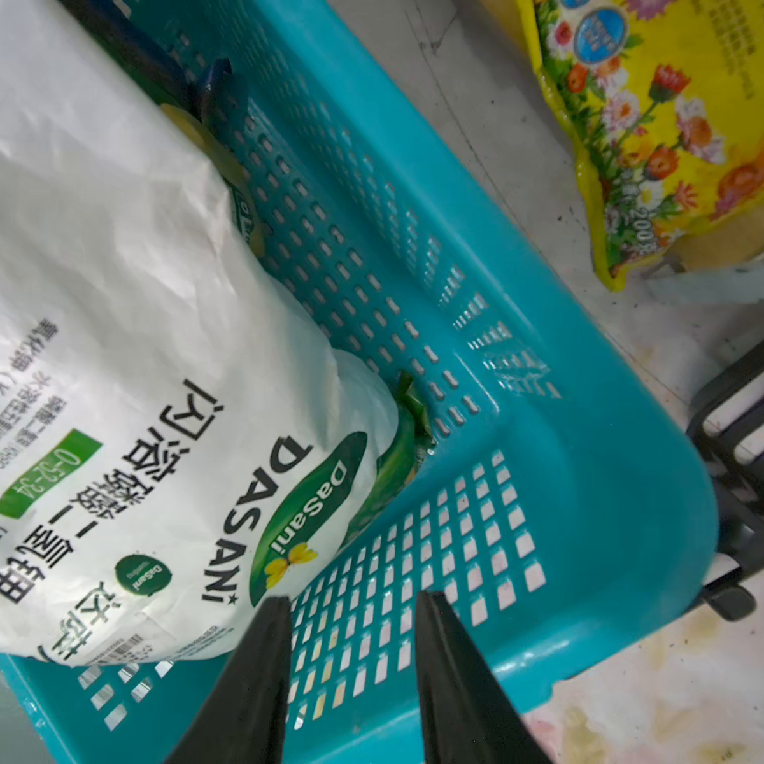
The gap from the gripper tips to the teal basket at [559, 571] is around 7 centimetres.
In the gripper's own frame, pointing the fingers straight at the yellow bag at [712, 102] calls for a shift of 11 centimetres to the right and 10 centimetres up.
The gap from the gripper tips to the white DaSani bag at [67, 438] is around 8 centimetres.
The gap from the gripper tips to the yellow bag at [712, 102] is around 17 centimetres.
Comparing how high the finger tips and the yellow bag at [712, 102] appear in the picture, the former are lower.
